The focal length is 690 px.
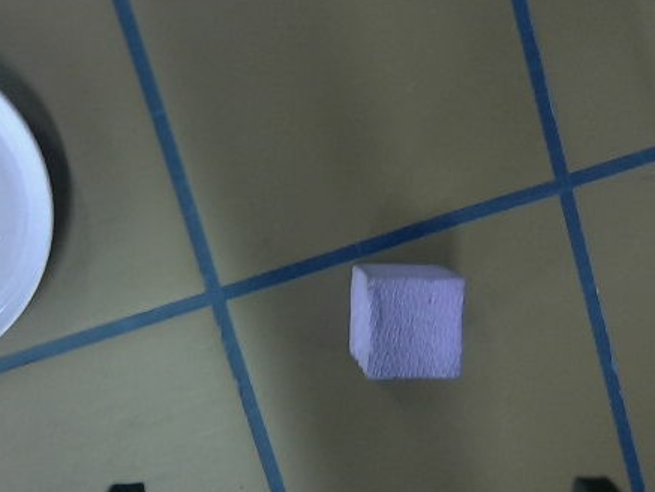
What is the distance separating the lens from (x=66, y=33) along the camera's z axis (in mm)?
421

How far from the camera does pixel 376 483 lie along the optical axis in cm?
47.5

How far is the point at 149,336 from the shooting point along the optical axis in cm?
44.8

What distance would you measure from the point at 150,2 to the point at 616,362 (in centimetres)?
38.8

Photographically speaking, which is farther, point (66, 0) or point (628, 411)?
point (628, 411)

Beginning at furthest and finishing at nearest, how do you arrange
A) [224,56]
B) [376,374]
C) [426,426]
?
1. [426,426]
2. [224,56]
3. [376,374]

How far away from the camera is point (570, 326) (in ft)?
1.56

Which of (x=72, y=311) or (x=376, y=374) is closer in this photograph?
(x=376, y=374)

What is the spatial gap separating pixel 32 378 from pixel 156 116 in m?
0.19

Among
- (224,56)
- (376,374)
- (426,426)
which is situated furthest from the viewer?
(426,426)

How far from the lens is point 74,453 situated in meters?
0.45

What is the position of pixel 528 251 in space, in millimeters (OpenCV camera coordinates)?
(133, 3, 466)

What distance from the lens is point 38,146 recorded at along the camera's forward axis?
0.43m

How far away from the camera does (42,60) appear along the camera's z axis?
422 millimetres

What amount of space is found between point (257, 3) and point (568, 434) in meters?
0.35

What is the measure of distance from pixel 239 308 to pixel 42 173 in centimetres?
14.7

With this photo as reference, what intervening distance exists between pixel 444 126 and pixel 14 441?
1.141 ft

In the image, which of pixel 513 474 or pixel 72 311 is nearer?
pixel 72 311

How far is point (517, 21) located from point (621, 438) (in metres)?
0.29

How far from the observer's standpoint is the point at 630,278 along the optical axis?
475mm

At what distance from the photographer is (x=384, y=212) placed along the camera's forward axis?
1.487 ft

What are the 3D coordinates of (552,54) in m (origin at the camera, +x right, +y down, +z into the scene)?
(0.145, -0.124, 0.452)

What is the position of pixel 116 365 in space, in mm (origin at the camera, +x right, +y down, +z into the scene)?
(-138, 78, 448)
